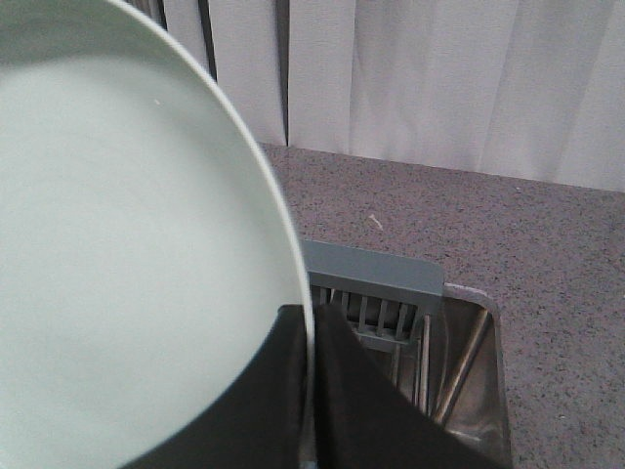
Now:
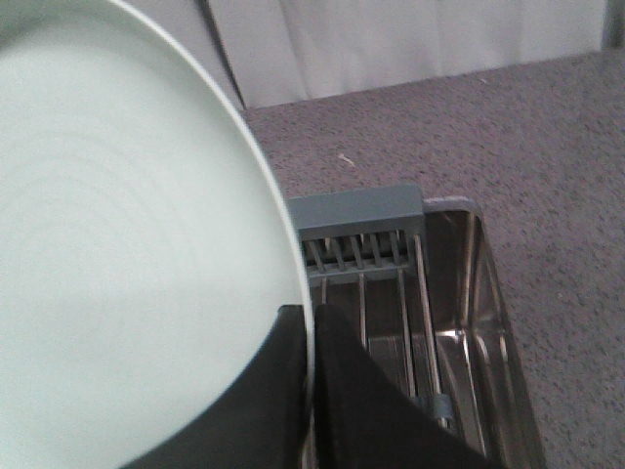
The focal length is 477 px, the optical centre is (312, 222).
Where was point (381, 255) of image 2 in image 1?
[384, 325]
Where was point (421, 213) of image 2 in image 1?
[439, 295]
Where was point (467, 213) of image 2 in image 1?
[481, 309]
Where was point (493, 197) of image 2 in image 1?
[512, 301]
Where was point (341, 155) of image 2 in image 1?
[371, 216]
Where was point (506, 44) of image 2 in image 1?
[546, 162]
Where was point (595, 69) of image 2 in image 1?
[623, 210]
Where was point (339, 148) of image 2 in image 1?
[371, 208]
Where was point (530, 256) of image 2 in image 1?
[539, 369]
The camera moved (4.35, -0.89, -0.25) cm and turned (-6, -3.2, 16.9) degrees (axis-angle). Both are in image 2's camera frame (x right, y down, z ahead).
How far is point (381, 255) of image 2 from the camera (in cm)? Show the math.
Match in image 1: (384, 325)
Lens distortion: small
Corrected for the turn = (384, 325) rotated by (6, 3.2, -16.9) degrees = (430, 246)
Shift in x = 430 - 381 = 49 px
Pixels from centre = 430 - 312 = 118 px
Depth = (focal length × move right - pixels from centre × move ahead) / shift = (477 × 4.35 - 118 × (-0.25)) / 49 = (2074.95 - (-29.5)) / 49 = 2104.45 / 49 = 42.9 cm
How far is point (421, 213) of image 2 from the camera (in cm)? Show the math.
Match in image 1: (439, 295)
Lens distortion: small
Corrected for the turn = (439, 295) rotated by (6, 3.2, -16.9) degrees = (475, 202)
Shift in x = 475 - 421 = 54 px
Pixels from centre = 475 - 312 = 163 px
Depth = (focal length × move right - pixels from centre × move ahead) / shift = (477 × 4.35 - 163 × (-0.25)) / 54 = (2074.95 - (-40.75)) / 54 = 2115.7 / 54 = 39.2 cm
